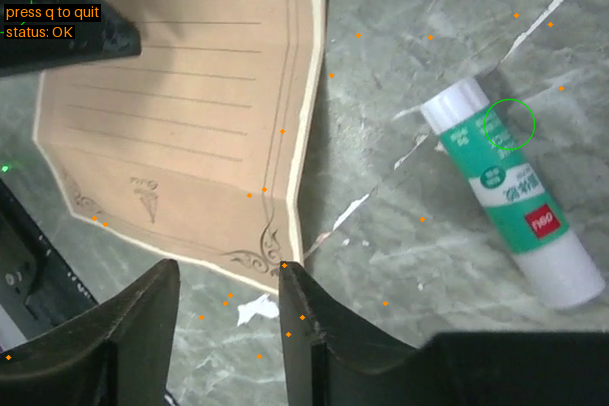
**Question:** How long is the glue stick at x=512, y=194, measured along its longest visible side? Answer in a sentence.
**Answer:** I'd guess 81 mm.

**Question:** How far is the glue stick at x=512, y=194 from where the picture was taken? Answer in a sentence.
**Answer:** It's about 150 mm away.

